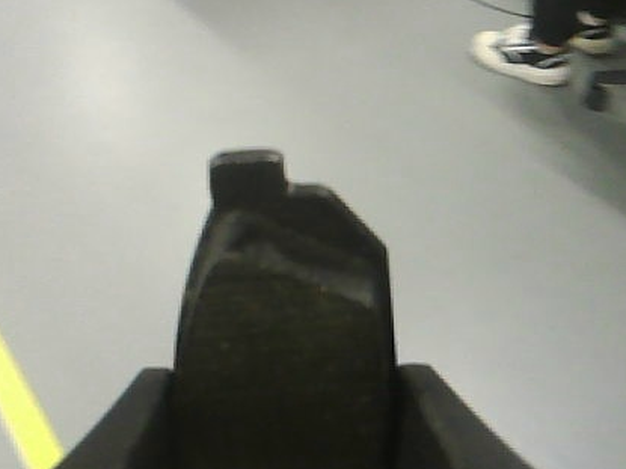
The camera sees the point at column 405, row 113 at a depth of 6.5 feet.
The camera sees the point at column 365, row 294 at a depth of 0.4 feet.
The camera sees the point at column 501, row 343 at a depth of 4.7 feet.
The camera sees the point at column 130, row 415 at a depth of 0.3 feet.
